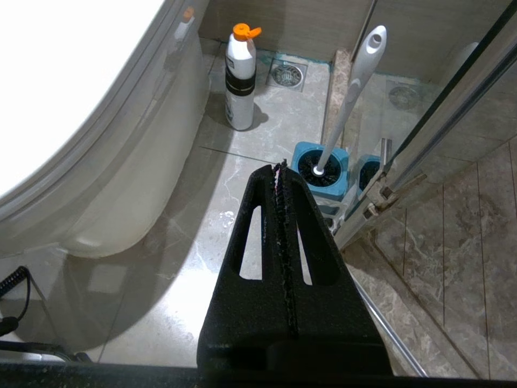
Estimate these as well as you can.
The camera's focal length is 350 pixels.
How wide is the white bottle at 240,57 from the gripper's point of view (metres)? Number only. 0.057
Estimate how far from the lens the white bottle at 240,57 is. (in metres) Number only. 0.635
